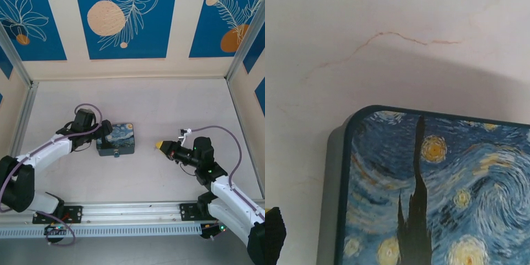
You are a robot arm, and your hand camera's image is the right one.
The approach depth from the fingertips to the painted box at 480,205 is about 3.2 cm.
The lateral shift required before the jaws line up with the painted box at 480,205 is 3.2 cm right.
